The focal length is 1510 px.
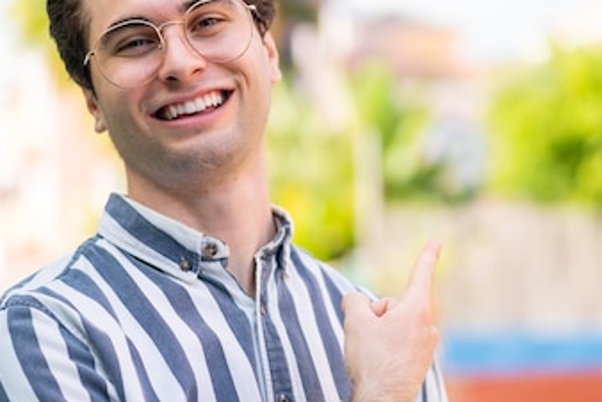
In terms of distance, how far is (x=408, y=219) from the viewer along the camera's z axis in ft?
41.0

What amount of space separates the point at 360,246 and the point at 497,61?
8273 mm

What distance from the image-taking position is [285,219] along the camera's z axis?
1.70 m

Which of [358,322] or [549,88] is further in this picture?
[549,88]

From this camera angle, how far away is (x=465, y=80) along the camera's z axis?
110 ft

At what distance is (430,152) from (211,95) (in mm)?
19040

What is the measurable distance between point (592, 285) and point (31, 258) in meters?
21.8

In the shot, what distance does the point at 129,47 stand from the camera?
1.57m

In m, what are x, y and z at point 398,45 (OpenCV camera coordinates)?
(2.12, -3.41, 32.93)

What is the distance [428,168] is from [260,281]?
53.3ft

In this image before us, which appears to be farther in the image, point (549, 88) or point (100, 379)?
point (549, 88)

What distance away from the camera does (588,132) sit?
1693 centimetres

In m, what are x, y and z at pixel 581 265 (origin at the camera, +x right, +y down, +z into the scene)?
(2.49, 0.58, 13.32)

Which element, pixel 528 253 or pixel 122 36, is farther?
pixel 528 253

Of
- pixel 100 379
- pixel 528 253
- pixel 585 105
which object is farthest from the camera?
pixel 585 105

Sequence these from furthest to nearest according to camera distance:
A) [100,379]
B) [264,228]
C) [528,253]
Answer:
[528,253], [264,228], [100,379]

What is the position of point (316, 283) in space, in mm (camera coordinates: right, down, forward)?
(17, 95, 1737)

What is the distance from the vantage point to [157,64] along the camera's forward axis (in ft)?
5.06

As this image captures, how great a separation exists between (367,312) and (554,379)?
11.9 m

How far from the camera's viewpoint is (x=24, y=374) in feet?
4.52

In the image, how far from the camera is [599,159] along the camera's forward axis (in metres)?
16.2

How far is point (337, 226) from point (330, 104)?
10449mm

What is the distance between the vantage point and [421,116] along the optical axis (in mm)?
18228
